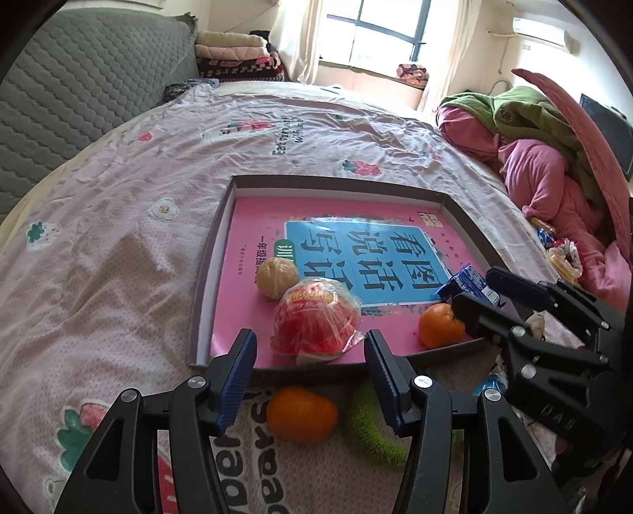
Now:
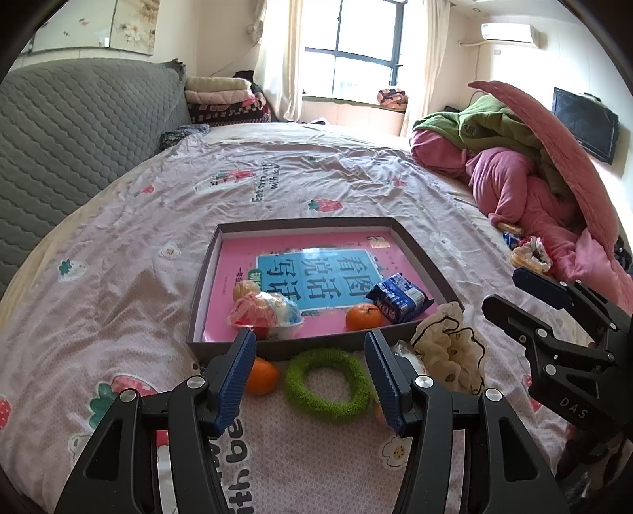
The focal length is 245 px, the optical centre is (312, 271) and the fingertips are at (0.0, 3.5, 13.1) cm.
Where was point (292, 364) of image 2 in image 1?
[359, 400]
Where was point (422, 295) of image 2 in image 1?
[498, 297]
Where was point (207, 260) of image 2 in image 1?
[217, 224]
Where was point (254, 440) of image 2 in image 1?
[301, 501]
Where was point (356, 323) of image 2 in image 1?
[441, 335]
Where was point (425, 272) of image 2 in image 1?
[487, 264]
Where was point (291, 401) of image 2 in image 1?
[356, 452]
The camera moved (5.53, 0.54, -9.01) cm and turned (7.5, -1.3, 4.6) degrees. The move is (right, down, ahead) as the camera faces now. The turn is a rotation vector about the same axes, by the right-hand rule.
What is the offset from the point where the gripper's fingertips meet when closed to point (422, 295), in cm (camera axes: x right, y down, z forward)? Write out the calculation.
In image 1: (498, 297)
Lens distortion: too large to triangulate
Depth ≈ 26.6 cm
Right of the camera ≈ 12.9 cm
Down from the camera ≈ 2.9 cm
From the fingertips = (right, down, depth) - fingertips = (12.9, 2.9, 26.6) - (0.0, 3.5, 13.1) = (12.9, -0.6, 13.5) cm
Between the fingers? no
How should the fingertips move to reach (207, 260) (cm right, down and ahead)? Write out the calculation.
In image 1: (217, 224)
Lens distortion: too large to triangulate
Depth ≈ 30.3 cm
Right of the camera ≈ -14.0 cm
Down from the camera ≈ -1.4 cm
From the fingertips = (right, down, depth) - fingertips = (-14.0, -1.4, 30.3) - (0.0, 3.5, 13.1) = (-14.0, -4.9, 17.2) cm
Between the fingers? no
